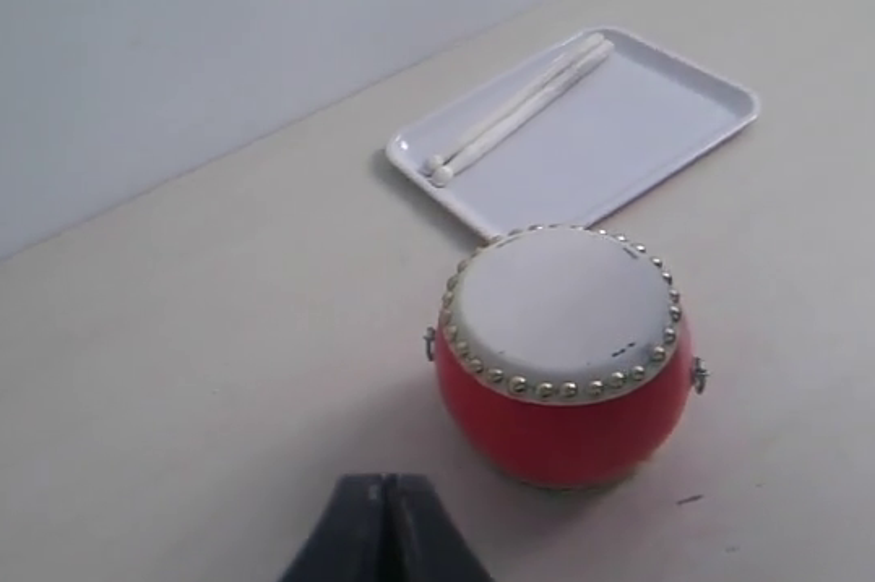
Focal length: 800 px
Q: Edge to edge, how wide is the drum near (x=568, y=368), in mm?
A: 130 mm
